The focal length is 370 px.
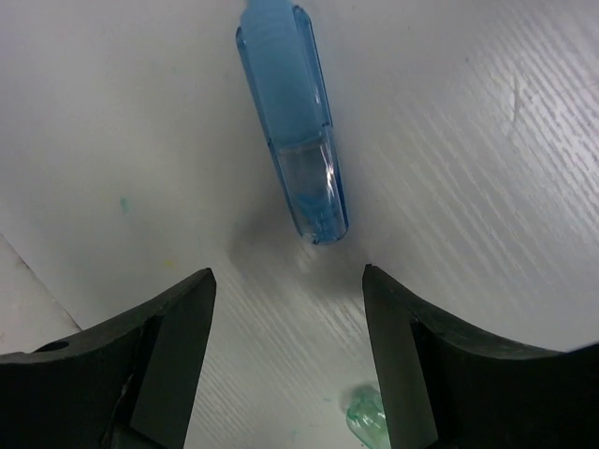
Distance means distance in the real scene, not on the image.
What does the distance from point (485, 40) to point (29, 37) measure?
18.1cm

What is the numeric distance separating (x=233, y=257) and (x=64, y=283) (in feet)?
0.328

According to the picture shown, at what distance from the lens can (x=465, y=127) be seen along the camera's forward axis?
127 mm

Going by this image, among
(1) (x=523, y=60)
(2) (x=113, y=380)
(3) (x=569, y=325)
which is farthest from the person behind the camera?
(3) (x=569, y=325)

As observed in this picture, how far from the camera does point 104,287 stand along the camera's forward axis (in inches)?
7.34

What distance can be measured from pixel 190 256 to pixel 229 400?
79 mm

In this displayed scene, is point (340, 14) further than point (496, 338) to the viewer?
Yes

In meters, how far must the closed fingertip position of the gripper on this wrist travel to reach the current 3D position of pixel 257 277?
0.020

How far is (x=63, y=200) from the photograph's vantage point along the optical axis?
0.581 ft

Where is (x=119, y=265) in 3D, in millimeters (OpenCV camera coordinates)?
(-89, 19, 180)

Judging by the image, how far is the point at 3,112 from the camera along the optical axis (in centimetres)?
17.1

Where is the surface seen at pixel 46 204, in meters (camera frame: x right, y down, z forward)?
(-0.125, -0.011, 0.180)

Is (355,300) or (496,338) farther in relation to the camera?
(355,300)

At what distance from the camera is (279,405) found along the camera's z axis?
0.181m

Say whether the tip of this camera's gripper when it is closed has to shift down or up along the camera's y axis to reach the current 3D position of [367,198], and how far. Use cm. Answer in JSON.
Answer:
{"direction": "up", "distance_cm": 3.0}

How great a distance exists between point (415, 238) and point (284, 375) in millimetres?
91

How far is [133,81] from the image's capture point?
0.151 meters

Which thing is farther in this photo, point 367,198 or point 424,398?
point 367,198

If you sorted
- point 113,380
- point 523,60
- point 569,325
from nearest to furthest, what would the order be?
point 113,380, point 523,60, point 569,325

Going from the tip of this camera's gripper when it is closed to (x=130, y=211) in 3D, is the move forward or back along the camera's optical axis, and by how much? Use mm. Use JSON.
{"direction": "forward", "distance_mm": 20}

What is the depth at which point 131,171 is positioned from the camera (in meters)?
0.163

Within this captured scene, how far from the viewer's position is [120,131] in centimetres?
15.9

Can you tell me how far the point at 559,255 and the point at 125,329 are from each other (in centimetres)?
14.2

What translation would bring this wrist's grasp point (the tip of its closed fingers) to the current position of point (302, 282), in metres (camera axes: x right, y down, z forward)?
(0.006, 0.004, 0.010)

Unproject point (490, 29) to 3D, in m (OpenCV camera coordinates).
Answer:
(0.061, -0.064, 0.117)

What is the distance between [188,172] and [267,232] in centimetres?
4.2

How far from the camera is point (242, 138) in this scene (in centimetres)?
14.7
